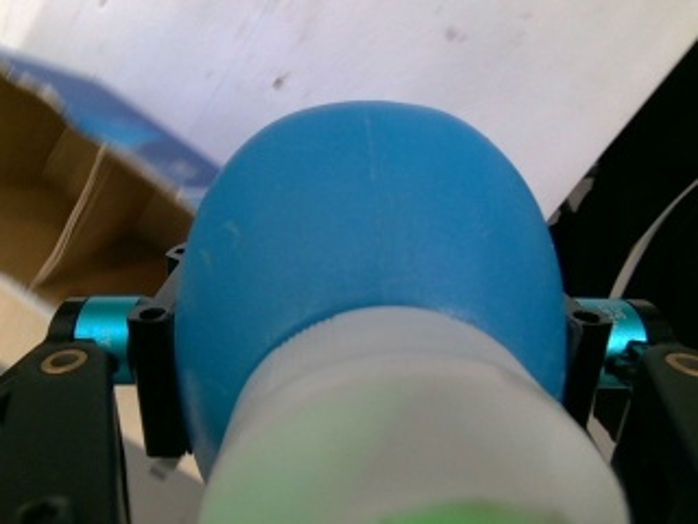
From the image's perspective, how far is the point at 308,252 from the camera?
8.2 cm

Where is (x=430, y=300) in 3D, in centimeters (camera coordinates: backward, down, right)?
(-8.0, 0.6, 1.3)

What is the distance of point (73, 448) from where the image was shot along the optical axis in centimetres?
6.1

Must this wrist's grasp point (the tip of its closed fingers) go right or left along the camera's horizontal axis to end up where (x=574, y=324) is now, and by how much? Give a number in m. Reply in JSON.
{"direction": "right", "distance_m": 0.047}

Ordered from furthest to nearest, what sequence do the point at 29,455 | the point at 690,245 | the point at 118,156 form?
the point at 690,245 → the point at 118,156 → the point at 29,455

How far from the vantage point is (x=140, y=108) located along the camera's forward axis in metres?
0.388

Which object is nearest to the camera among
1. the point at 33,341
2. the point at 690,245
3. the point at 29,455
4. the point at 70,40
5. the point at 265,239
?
the point at 29,455

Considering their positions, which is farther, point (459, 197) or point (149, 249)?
point (149, 249)

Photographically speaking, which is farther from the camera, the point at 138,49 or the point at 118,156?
the point at 138,49

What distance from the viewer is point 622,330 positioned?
0.105 meters

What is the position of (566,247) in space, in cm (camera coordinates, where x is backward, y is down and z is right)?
(-57.6, -1.6, 25.1)

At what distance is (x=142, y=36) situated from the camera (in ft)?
1.229

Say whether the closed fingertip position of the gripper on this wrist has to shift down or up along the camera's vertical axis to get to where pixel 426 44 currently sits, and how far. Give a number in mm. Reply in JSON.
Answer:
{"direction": "up", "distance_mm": 183}

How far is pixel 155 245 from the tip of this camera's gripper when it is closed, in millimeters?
353

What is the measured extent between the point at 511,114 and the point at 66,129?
1.247 feet

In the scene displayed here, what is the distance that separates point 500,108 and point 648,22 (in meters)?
0.129

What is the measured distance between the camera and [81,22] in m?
0.370

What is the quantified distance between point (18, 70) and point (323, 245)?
10.06 inches

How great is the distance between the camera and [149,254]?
398 millimetres

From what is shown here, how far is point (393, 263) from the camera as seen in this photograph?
8.1 cm

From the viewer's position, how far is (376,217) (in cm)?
8.4

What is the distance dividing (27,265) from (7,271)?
18 mm

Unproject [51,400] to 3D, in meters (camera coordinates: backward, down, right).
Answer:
(-0.069, 0.021, -0.046)

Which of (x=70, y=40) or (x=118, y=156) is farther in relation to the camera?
(x=70, y=40)

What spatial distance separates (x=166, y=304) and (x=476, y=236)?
0.209ft

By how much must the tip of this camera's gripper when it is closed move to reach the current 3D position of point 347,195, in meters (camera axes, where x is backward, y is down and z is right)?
(0.028, -0.019, 0.001)

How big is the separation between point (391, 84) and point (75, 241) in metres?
0.270
